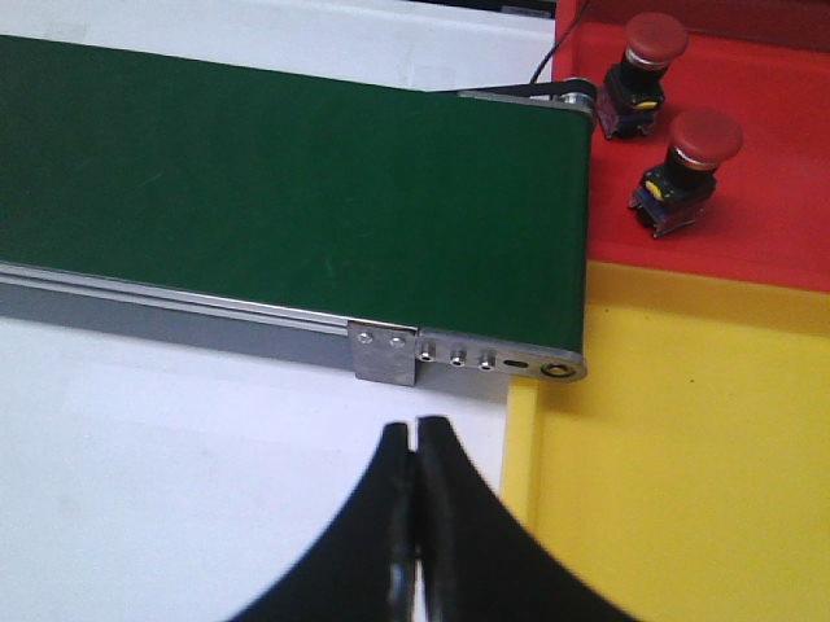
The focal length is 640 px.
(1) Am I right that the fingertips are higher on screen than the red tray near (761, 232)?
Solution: no
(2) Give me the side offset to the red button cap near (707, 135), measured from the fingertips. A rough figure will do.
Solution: right 6 in
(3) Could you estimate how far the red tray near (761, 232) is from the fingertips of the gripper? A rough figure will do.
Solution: 15 in
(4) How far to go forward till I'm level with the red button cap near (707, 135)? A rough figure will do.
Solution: 10 in
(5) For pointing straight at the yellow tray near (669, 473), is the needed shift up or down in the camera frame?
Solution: down
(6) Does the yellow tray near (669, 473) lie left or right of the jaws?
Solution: right
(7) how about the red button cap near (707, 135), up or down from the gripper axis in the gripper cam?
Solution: up
